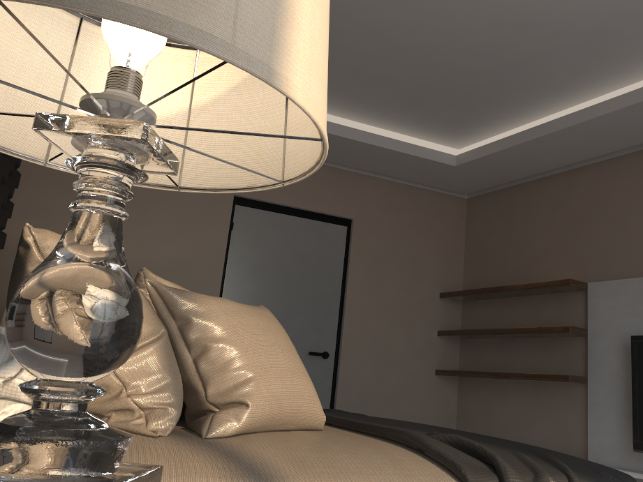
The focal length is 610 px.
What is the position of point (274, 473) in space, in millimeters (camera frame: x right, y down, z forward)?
(-96, 476, 1282)

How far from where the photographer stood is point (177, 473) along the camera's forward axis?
1207 mm

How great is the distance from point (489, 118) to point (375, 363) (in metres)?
2.12

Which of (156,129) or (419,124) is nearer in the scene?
(156,129)

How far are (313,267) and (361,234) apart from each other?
19.9 inches

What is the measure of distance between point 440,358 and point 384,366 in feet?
1.75

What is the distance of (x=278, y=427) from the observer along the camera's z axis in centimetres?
167

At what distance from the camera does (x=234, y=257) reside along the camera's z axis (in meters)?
4.76

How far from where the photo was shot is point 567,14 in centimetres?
302

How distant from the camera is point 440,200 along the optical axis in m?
5.43

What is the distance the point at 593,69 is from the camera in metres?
3.48

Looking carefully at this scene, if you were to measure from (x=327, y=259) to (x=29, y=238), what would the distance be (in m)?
3.67

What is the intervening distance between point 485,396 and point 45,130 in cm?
473

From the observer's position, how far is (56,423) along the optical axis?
59 centimetres

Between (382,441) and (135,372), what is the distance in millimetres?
679

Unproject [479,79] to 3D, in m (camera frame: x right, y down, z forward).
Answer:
(0.99, -1.02, 3.77)

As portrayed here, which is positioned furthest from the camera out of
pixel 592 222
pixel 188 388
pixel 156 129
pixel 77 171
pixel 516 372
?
pixel 516 372

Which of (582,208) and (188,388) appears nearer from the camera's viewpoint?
(188,388)

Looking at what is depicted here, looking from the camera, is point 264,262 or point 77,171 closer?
point 77,171

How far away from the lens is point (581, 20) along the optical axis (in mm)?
3051

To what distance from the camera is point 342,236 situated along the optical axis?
510cm

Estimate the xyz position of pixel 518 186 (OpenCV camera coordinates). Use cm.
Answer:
(165, -46, 501)

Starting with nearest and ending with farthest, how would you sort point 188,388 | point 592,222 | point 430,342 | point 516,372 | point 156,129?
point 156,129
point 188,388
point 592,222
point 516,372
point 430,342
